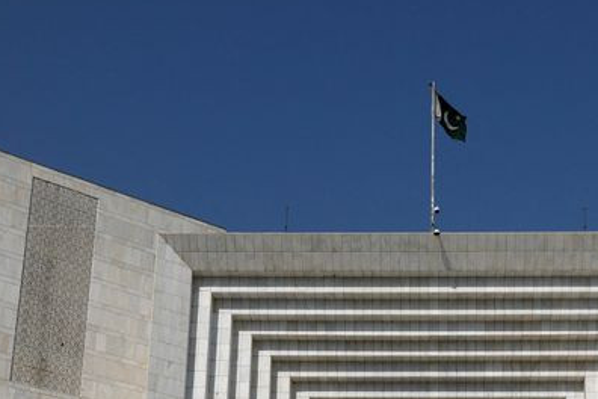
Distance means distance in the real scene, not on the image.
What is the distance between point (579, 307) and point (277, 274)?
33.1ft

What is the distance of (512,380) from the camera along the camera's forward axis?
146ft

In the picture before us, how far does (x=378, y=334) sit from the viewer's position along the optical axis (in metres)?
43.6

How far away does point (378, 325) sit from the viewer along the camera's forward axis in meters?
43.7

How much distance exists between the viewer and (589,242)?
1645 inches

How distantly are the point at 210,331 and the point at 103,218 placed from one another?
17.6 feet

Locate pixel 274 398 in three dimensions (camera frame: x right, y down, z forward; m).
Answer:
(-0.85, 6.76, 44.78)

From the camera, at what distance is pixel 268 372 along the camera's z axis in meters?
44.4

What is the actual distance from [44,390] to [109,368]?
7.89 feet

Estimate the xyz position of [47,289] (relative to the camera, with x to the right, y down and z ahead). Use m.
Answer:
(-8.09, 2.94, 43.59)

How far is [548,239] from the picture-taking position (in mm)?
41800

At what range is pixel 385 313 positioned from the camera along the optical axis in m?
43.3

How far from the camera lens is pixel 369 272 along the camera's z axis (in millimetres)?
42942

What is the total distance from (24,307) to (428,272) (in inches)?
511

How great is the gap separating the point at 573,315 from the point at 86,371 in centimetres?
1605

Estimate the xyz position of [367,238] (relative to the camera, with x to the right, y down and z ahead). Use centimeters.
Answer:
(220, 124, 4220)

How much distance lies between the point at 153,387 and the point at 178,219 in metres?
7.48

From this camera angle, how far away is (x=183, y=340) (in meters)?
43.0
